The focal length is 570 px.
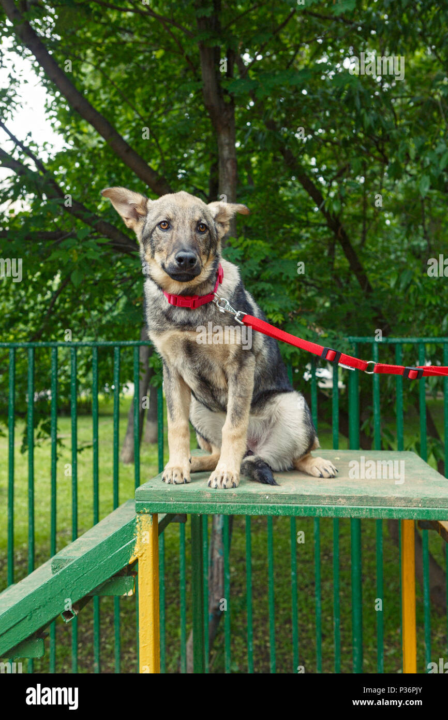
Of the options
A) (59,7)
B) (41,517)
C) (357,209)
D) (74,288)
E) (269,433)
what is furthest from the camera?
(41,517)

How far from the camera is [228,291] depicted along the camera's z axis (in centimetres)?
302

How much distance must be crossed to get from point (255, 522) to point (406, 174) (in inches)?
332

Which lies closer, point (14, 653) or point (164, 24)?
point (14, 653)

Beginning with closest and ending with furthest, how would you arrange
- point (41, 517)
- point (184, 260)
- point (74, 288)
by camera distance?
point (184, 260)
point (74, 288)
point (41, 517)

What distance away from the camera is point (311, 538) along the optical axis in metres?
10.6

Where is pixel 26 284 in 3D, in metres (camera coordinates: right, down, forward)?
(-2.10, -0.80, 6.02)

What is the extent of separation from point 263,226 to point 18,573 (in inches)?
262

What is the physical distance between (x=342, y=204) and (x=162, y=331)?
4653mm

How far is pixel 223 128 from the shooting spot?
5441mm

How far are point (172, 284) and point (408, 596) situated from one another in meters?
2.40

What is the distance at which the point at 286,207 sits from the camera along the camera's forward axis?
21.2 ft

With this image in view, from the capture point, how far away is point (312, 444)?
10.4 feet

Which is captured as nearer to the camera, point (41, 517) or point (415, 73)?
point (415, 73)

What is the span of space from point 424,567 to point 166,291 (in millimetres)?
2783

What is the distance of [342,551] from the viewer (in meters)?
10.6

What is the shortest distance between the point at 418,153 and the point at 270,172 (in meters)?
1.94

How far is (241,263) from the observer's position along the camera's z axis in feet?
16.0

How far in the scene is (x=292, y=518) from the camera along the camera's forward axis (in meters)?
4.10

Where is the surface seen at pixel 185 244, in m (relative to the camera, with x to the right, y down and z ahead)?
(-0.18, -0.54, 2.65)

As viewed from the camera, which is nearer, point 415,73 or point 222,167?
point 222,167

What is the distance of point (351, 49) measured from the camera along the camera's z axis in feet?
21.6

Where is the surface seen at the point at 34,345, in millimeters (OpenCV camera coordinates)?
(-1459, -110, 4359)
